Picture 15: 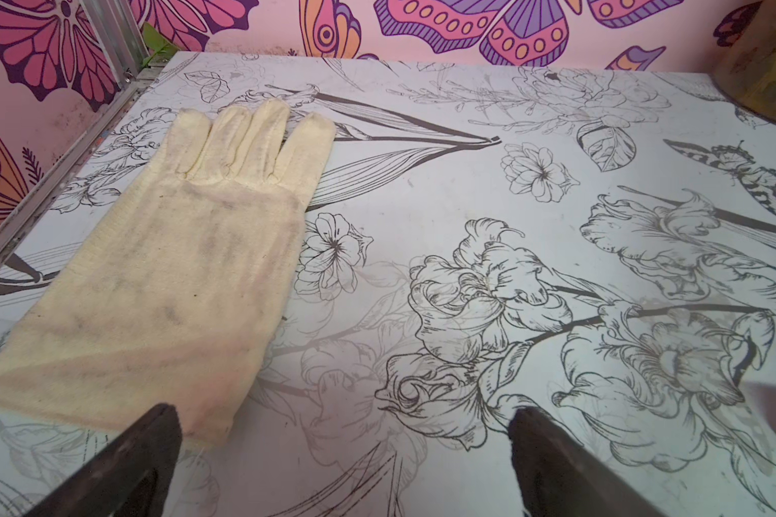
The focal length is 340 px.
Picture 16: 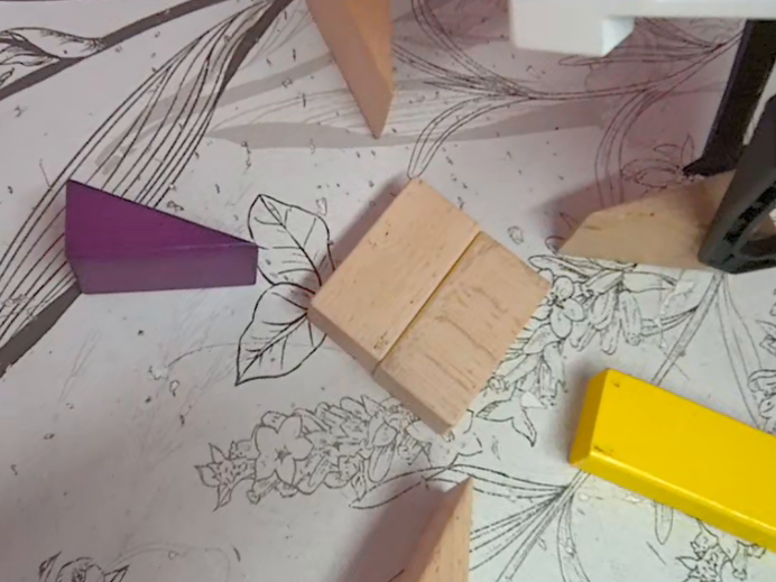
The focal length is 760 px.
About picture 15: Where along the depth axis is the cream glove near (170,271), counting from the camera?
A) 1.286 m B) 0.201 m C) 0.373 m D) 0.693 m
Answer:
B
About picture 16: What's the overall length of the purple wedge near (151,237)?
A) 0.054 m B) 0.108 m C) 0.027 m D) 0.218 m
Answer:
A
